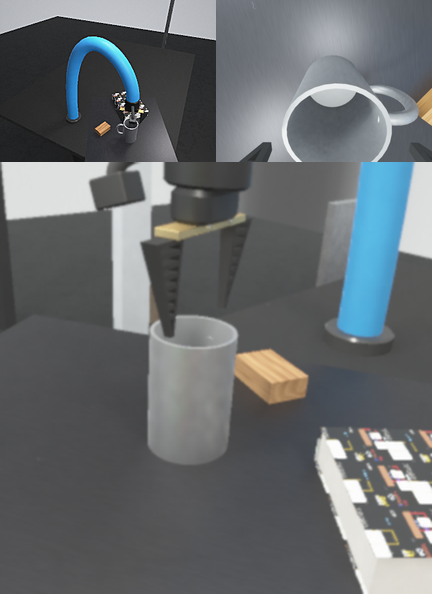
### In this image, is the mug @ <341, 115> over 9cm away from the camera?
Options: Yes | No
Yes

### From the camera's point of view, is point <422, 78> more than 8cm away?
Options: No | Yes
Yes

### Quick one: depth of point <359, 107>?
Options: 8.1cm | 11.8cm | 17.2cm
17.2cm

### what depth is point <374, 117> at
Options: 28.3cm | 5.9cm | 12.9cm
12.9cm

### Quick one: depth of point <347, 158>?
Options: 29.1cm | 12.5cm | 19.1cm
12.5cm

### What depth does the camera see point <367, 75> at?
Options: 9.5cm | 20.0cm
20.0cm

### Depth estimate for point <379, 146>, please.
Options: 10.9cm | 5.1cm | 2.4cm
10.9cm

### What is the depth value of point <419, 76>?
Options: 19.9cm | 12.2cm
19.9cm

